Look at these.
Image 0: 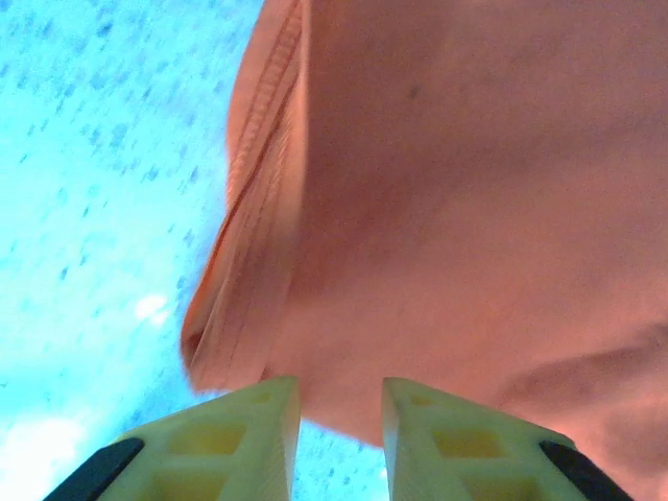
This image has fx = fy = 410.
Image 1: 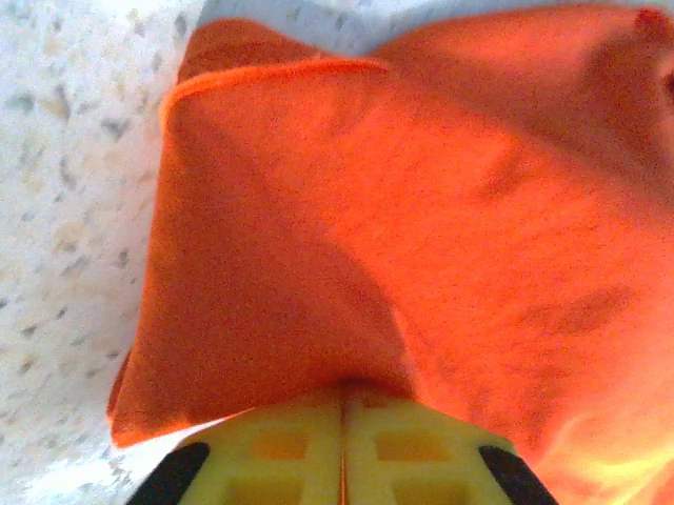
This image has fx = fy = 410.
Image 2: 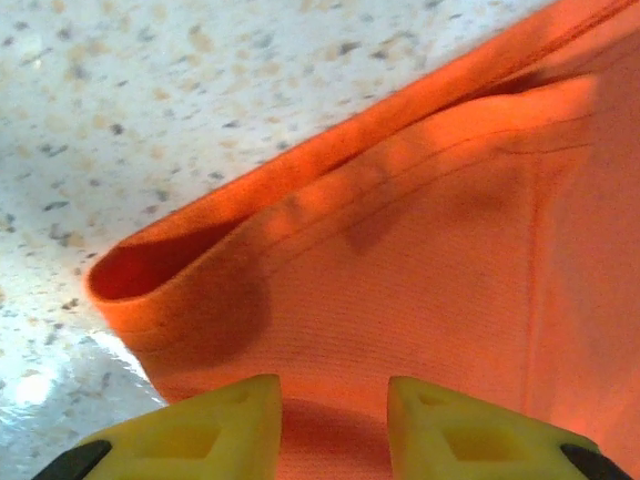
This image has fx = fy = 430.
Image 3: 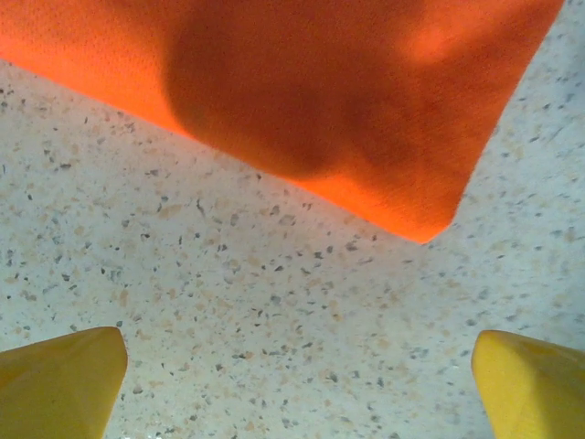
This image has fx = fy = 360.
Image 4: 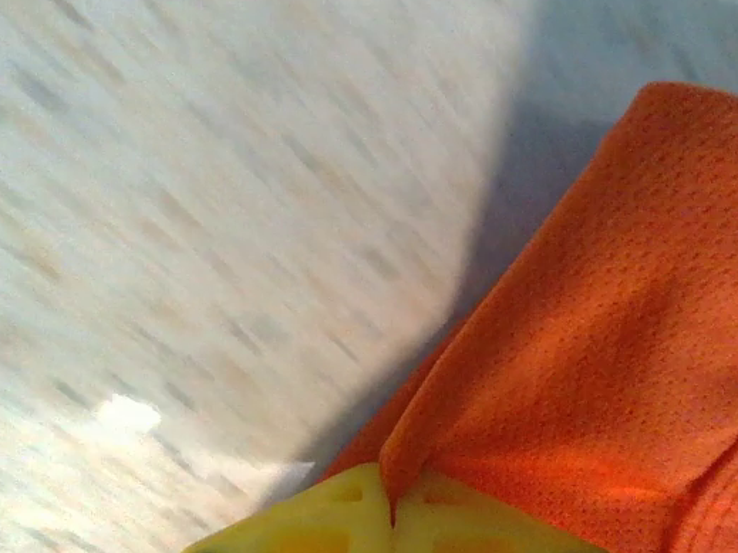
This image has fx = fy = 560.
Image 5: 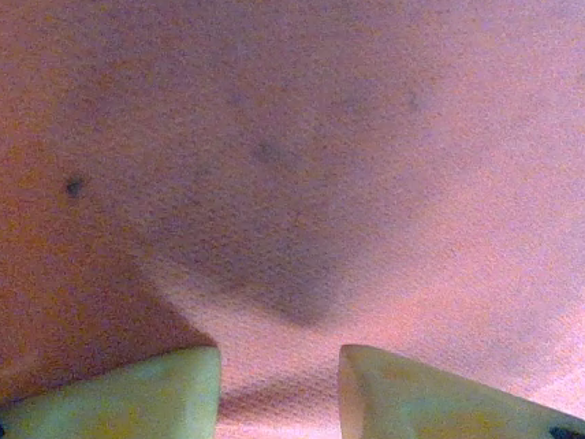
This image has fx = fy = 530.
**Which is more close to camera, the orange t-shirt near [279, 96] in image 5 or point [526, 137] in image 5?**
Going with the orange t-shirt near [279, 96] in image 5.

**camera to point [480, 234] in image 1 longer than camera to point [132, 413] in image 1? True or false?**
True.

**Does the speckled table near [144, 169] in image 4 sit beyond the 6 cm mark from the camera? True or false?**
True.

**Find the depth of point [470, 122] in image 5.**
About 9.1 cm.

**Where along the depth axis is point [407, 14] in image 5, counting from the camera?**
7.3 cm.

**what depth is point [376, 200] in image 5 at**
Point [376, 200] in image 5 sits about 9.0 cm away.

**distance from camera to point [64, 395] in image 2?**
9.8 cm from the camera.

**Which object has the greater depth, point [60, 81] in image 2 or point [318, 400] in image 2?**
Point [318, 400] in image 2 sits farther back.

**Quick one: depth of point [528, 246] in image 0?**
Roughly 15.5 cm.

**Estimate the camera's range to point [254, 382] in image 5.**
Around 10.1 cm.

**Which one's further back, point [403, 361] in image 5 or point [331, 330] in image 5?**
That's point [331, 330] in image 5.

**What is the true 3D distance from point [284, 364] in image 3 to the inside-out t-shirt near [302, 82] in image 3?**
Around 9.5 cm, point to point.

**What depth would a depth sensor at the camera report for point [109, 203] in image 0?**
Approximately 13.8 cm.

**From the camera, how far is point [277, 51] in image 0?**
About 13.1 cm.

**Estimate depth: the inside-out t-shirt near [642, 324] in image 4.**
About 8.5 cm.

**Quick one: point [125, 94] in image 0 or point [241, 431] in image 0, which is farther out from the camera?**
Probably point [125, 94] in image 0.

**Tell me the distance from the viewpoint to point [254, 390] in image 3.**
Estimated at 12.4 cm.

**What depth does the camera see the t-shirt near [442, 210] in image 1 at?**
The depth is 12.4 cm.

